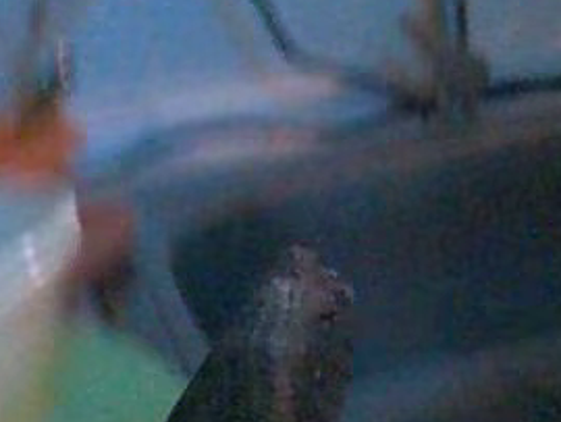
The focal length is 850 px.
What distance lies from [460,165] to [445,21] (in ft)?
0.378

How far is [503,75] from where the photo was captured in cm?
63.0

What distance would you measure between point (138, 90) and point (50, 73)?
5.1 centimetres

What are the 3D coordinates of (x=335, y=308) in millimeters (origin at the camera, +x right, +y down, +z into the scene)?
(6, 11, 92)

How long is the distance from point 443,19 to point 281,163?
0.523ft

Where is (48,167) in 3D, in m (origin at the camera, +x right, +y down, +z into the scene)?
(-0.097, -0.018, 0.372)

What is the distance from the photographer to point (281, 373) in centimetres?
7.6

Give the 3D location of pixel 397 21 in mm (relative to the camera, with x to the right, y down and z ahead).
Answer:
(81, -129, 574)

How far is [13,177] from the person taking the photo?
1.233 ft

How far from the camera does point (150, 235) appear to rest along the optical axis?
44.8cm

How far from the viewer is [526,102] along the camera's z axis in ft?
1.996

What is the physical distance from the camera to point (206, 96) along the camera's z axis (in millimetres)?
555

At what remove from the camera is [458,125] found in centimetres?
57.1

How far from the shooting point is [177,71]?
54.5 centimetres

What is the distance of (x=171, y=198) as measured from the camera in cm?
49.6
